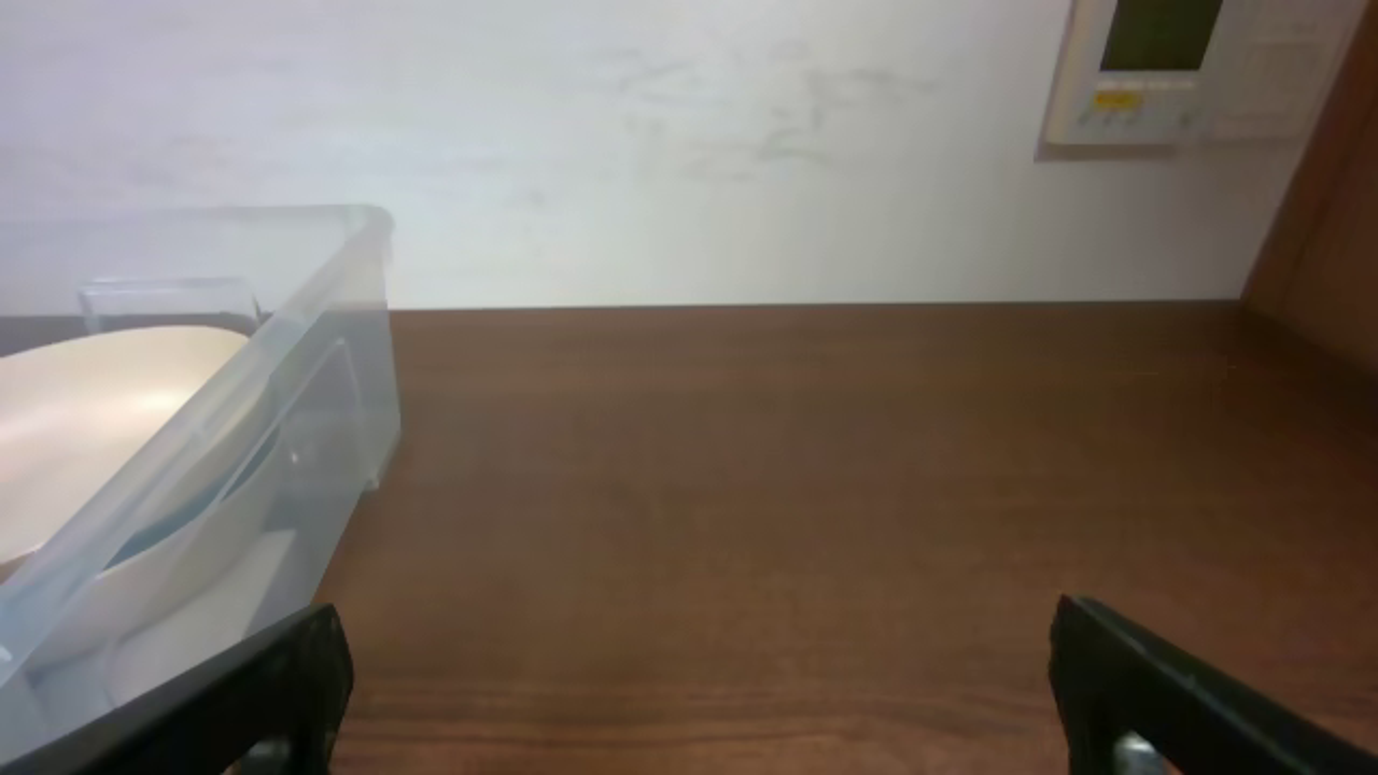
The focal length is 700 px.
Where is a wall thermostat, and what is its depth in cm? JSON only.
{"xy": [1185, 72], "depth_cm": 54.2}
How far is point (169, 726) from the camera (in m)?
0.064
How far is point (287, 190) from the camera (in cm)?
56.4
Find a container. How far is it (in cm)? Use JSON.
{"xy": [184, 558], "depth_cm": 22.1}
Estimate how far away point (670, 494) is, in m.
0.394
